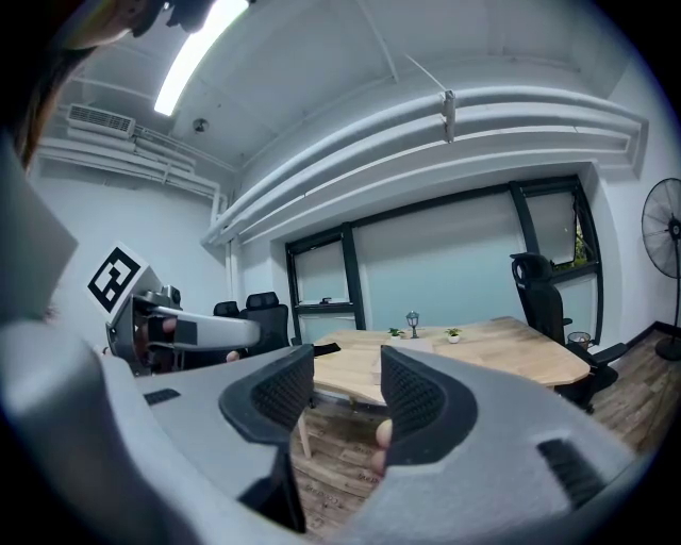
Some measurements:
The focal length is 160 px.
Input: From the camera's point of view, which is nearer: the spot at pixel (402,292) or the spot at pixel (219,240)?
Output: spot at pixel (402,292)
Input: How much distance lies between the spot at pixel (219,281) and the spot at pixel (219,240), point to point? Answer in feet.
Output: 2.1
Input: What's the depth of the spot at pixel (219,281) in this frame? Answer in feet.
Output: 6.9
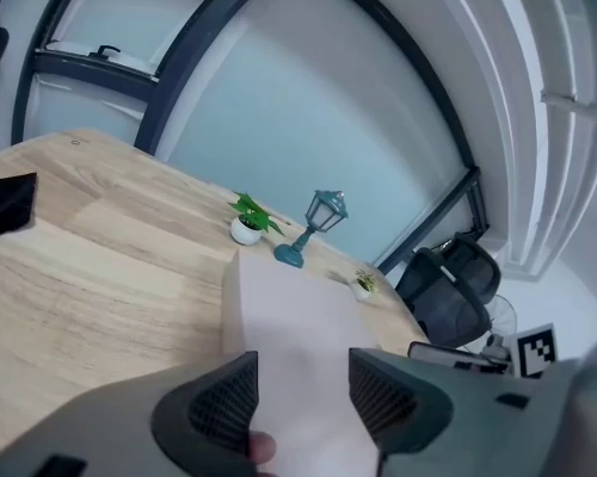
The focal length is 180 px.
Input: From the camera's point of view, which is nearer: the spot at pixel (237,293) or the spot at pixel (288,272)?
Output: spot at pixel (237,293)
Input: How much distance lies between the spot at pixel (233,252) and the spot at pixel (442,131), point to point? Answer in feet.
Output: 4.4
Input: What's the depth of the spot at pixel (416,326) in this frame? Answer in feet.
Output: 2.0
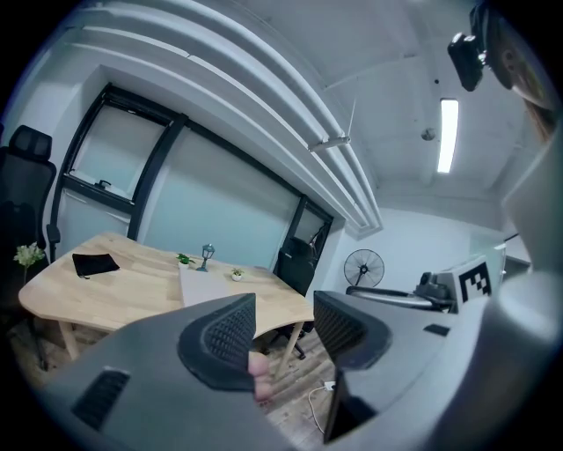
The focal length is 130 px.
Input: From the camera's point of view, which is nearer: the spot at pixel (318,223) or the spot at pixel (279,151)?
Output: spot at pixel (279,151)
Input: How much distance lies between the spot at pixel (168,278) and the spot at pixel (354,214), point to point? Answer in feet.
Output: 8.8
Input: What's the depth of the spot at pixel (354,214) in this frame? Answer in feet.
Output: 7.6
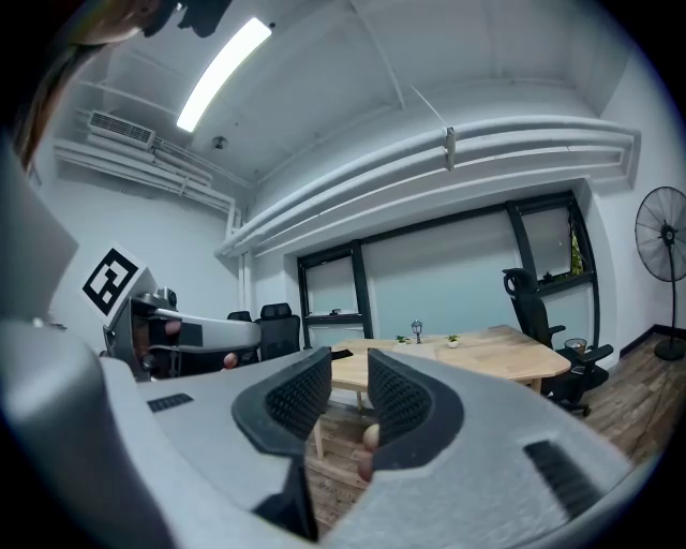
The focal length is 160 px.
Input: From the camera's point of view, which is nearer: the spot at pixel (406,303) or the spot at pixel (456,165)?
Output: spot at pixel (456,165)
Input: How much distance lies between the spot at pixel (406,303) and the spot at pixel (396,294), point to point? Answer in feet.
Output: 0.5
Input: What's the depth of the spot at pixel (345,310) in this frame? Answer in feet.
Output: 6.2
